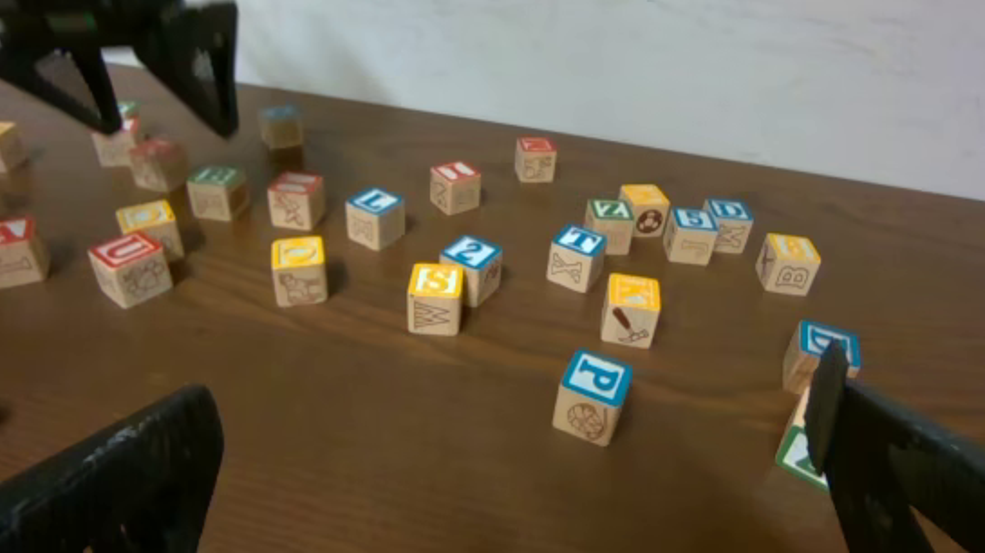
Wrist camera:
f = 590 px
Next: overall length of the yellow-topped cube @ column 297, row 253.

About 41 millimetres.

For a two-finger grasp, how wide is the yellow-topped cube @ column 297, row 253?

About 29 millimetres.

Camera distance of the yellow-topped cube @ column 297, row 253?

About 354 millimetres.

